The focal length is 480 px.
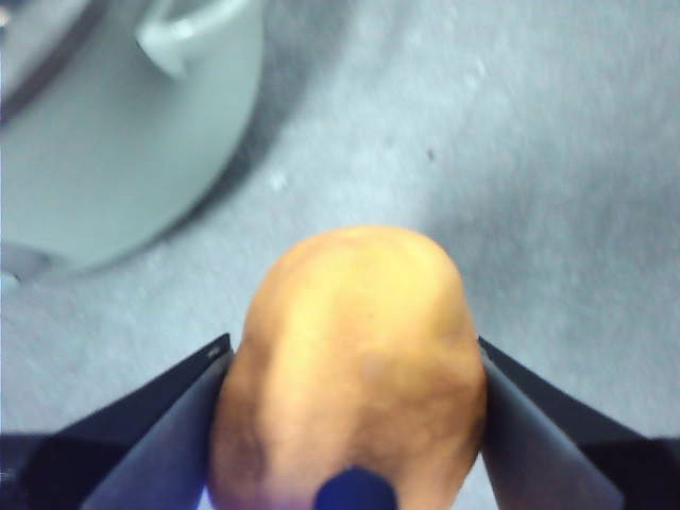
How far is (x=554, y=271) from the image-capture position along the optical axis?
25.1 centimetres

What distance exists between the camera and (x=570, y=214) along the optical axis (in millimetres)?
254

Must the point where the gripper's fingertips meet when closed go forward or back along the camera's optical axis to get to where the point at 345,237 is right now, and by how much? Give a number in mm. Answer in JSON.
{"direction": "back", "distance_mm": 26}

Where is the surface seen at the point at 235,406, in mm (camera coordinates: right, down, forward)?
(-24, 33, 102)

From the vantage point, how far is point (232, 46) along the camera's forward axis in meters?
0.220

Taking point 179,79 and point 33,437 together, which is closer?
point 33,437

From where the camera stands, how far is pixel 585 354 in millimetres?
243

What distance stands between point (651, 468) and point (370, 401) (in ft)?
0.148

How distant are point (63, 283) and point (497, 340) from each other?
244 millimetres

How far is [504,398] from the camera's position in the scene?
0.112m

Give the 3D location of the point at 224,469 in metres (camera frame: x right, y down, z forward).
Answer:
(-0.026, 0.045, 0.101)

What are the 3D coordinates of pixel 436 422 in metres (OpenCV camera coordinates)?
(0.018, 0.034, 0.096)

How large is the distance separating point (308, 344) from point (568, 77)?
24.7 cm

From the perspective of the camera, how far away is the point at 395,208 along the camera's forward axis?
264mm

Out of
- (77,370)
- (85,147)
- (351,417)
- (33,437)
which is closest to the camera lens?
(33,437)

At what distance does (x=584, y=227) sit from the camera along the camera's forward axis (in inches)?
9.94

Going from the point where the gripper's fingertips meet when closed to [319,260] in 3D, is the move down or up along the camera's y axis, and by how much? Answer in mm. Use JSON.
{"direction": "up", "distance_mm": 24}

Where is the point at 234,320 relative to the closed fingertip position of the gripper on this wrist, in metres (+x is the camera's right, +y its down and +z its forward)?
(-0.063, 0.011, 0.130)

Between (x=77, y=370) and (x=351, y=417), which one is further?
(x=77, y=370)

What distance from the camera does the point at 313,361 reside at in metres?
0.090

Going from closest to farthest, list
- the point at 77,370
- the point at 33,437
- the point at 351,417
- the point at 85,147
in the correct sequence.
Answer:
the point at 33,437 → the point at 351,417 → the point at 85,147 → the point at 77,370

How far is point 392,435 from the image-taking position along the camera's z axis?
91 mm

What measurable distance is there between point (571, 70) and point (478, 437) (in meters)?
0.233

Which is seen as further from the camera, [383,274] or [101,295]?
[101,295]

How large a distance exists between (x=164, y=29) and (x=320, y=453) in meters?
0.145

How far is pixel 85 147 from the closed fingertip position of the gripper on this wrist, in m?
0.119

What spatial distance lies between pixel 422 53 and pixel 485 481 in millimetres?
233
